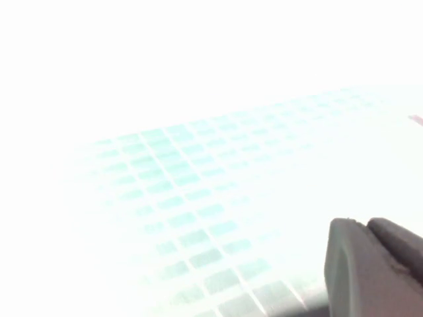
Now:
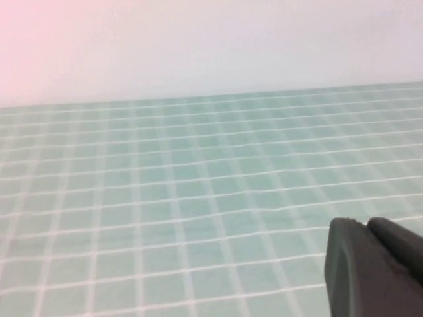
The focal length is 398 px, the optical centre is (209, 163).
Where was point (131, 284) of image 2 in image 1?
out of view
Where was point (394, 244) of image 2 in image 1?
on the gripper
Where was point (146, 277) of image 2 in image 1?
out of view
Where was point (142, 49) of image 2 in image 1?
out of view
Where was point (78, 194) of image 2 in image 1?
out of view
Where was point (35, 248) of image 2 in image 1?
out of view
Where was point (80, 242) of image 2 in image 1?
out of view
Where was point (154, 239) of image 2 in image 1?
out of view
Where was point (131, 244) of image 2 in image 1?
out of view
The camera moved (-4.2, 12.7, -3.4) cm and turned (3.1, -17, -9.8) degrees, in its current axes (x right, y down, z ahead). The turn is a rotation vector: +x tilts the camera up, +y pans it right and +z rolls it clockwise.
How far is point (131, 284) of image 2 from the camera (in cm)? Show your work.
Same point in image 1: out of view, so can't triangulate
Depth ~ 41.7 cm
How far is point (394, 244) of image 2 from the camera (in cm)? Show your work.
Same point in image 1: it moves with the camera, so can't triangulate
Depth ~ 9.4 cm
